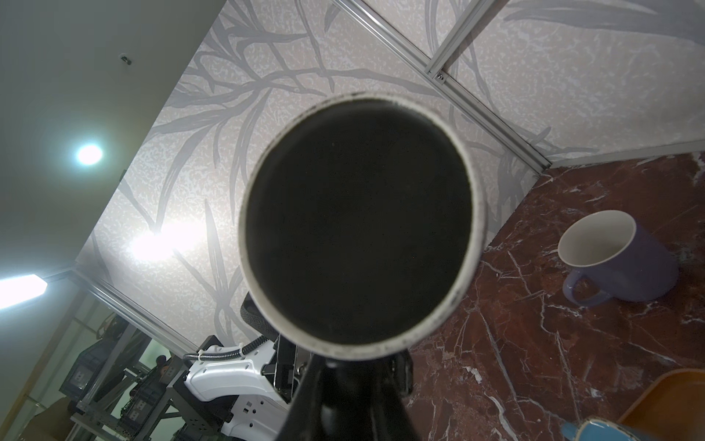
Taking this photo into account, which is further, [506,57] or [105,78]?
[105,78]

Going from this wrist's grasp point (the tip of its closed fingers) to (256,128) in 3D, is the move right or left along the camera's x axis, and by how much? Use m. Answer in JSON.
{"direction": "left", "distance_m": 0.244}

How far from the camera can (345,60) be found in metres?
0.68

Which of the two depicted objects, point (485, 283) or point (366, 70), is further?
point (366, 70)

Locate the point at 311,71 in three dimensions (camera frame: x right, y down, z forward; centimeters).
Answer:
(-8.7, -39.0, 68.4)

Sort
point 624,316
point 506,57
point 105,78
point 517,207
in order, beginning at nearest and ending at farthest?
point 624,316
point 506,57
point 517,207
point 105,78

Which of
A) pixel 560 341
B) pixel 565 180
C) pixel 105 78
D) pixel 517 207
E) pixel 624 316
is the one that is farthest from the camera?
pixel 105 78

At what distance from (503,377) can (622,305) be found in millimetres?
198

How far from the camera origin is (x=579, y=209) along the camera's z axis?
19.18 inches

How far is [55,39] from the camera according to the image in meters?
1.44

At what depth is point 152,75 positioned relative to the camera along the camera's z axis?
1650 millimetres

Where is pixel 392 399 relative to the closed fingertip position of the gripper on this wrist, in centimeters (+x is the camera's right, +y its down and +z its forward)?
(1.3, -0.9, -3.2)

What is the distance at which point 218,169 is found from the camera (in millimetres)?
713

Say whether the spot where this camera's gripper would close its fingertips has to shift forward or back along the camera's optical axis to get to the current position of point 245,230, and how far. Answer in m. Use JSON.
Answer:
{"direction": "back", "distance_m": 0.023}

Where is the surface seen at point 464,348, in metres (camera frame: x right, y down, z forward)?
(0.261, 0.255, 0.534)

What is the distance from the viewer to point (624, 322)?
328mm

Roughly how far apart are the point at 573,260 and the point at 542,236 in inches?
7.78

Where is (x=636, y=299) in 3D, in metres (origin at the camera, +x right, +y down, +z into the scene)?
(0.383, 0.093, 0.323)

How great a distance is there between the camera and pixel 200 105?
2.274 feet

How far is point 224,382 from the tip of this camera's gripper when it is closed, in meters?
0.35

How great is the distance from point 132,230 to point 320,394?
0.91 metres

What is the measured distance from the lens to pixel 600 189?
47.3 cm

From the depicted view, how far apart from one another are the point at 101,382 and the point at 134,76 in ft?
7.48

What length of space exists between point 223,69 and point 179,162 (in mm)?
273

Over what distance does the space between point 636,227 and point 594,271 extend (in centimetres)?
6.4

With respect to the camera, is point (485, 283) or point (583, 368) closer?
point (583, 368)

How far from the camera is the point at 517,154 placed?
0.69 meters
